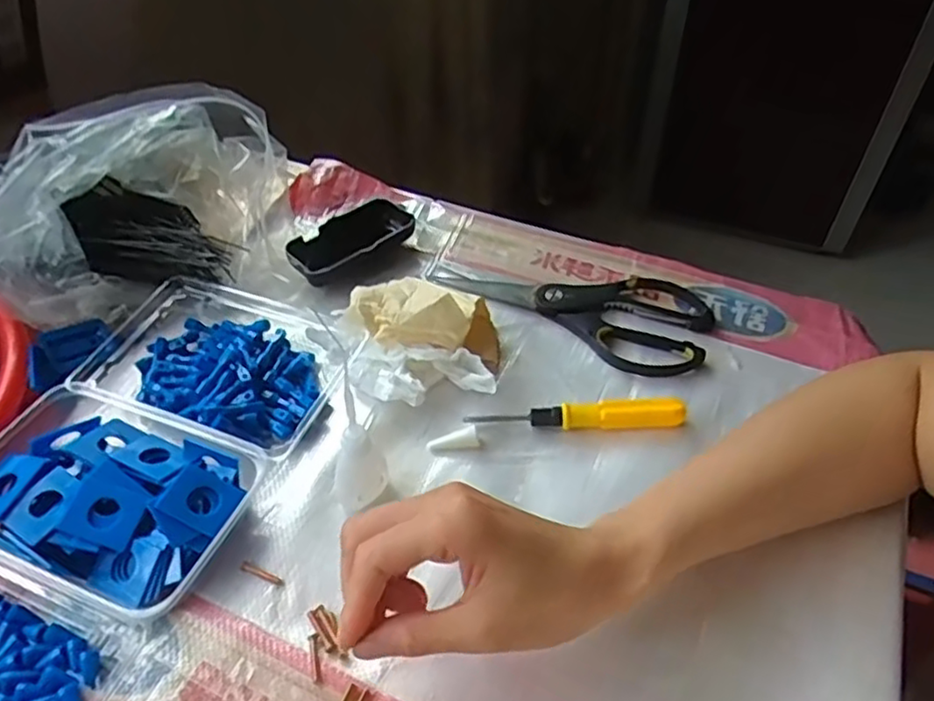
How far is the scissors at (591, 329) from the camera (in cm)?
53.3
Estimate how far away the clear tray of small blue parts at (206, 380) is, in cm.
47.6
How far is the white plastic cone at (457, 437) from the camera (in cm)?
43.7
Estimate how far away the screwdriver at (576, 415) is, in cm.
44.7
